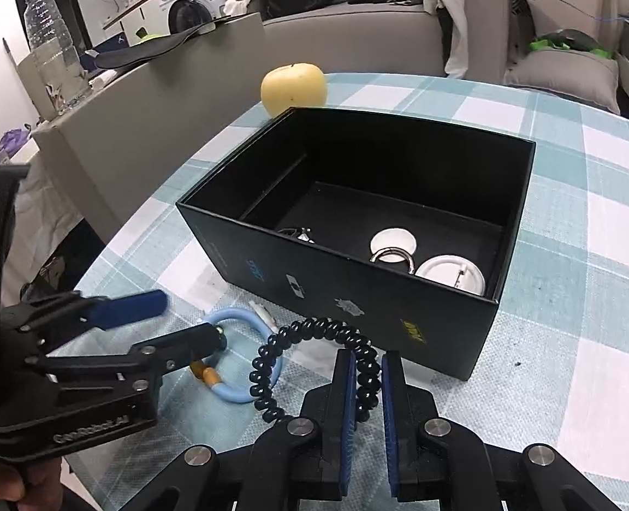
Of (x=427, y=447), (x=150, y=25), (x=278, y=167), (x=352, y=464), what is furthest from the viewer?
(x=150, y=25)

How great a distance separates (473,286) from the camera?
0.177m

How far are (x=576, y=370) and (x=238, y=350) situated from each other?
7.69 inches

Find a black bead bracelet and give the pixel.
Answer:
(305, 360)

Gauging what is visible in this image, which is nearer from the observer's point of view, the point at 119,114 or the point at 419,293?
the point at 419,293

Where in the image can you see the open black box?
[512, 223]

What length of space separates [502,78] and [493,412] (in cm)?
134.5

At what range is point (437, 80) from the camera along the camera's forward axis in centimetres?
40.6

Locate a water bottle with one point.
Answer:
(51,40)

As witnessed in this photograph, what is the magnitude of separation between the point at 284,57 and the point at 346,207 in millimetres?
1521

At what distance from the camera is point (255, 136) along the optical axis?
0.709 feet

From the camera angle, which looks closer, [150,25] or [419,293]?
[419,293]

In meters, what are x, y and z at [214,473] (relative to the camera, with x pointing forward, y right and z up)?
(0.063, -0.025, -0.049)

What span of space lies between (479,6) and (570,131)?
0.974 m

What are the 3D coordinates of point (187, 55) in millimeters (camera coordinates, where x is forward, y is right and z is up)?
(383, -186, 273)

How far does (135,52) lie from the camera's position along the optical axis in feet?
1.223

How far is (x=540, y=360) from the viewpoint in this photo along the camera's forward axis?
0.143 meters

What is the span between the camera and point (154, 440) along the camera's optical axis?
6.51 inches

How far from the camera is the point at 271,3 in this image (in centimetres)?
130.5

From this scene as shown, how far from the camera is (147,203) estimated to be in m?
0.347
